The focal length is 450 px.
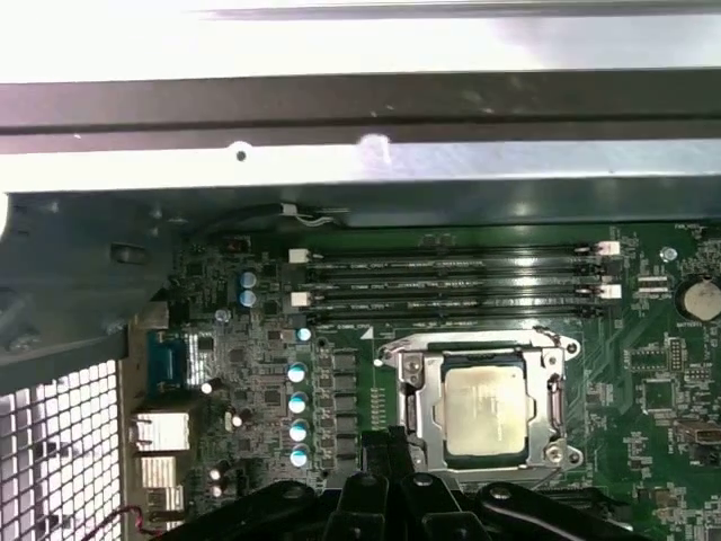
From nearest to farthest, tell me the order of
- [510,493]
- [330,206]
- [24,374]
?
[510,493] → [24,374] → [330,206]

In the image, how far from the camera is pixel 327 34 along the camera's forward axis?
0.818 feet

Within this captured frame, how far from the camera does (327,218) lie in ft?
0.67

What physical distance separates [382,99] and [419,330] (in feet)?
0.53

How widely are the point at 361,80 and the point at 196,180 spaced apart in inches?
1.30

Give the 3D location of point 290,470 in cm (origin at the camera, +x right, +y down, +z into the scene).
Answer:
(-3.4, 9.8, 22.4)

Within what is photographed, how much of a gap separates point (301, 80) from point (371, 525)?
0.09 m

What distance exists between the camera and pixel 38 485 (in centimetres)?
14.0

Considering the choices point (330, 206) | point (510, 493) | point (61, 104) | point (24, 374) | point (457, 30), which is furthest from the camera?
point (457, 30)

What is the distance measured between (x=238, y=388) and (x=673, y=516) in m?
0.23

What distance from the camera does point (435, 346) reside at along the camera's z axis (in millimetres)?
224

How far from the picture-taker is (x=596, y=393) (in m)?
0.23

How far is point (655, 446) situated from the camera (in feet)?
0.74

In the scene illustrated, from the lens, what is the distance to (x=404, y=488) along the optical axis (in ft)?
0.35

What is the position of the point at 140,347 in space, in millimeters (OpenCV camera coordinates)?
(-100, 33, 203)

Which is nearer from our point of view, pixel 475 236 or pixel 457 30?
pixel 475 236

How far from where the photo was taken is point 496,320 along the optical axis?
8.81 inches

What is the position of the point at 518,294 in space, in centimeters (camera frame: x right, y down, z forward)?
(8.1, 1.0, 22.4)

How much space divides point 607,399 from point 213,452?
202 mm

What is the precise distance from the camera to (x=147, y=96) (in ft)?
0.25

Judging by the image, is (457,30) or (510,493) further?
(457,30)

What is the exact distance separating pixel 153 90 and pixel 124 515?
7.33 inches

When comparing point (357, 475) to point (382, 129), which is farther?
point (357, 475)
